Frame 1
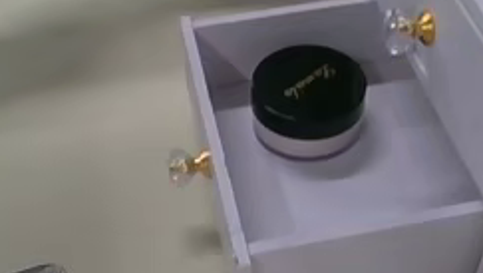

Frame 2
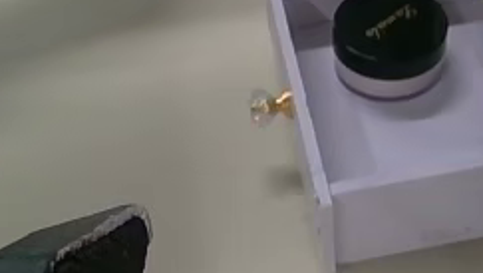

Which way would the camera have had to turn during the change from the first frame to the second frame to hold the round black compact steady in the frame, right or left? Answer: right
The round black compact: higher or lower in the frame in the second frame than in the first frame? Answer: higher
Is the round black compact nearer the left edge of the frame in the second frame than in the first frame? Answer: no
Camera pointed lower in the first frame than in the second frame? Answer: no
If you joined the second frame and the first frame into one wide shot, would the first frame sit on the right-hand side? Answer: yes
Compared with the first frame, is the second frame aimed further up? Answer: no
